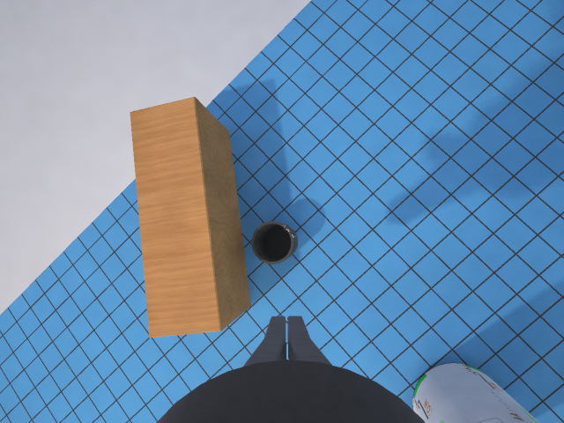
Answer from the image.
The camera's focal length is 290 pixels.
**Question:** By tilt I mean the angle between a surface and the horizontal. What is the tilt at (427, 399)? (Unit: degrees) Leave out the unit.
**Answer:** 90

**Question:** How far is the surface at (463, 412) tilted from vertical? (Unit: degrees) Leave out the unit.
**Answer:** 0

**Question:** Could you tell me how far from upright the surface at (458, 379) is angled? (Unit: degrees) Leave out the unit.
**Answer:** 0

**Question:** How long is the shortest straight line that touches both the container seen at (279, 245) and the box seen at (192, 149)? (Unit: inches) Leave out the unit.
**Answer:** 0.7

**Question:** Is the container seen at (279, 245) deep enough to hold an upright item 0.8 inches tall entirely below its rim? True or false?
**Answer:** True

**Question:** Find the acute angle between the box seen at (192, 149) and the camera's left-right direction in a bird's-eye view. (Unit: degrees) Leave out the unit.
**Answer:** 82

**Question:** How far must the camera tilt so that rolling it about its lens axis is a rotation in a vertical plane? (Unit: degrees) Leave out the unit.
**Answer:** 79

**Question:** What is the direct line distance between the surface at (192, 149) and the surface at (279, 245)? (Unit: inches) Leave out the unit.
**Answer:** 4.2

